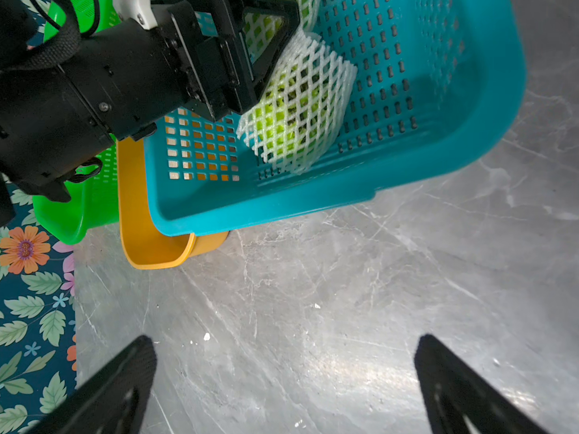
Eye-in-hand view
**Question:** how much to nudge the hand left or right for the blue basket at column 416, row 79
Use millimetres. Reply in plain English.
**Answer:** The lateral shift required before the jaws line up with the blue basket at column 416, row 79 is 108 millimetres right.

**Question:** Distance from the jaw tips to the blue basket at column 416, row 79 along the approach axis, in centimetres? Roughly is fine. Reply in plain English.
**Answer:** The fingertips would draw level with the blue basket at column 416, row 79 after a forward move of 16 centimetres.

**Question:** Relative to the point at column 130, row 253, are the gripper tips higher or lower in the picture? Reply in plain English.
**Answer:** In the picture, the gripper tips appear lower than the point at column 130, row 253.

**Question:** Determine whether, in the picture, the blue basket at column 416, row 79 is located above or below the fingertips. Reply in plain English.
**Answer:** The blue basket at column 416, row 79 appears above the fingertips in the picture.

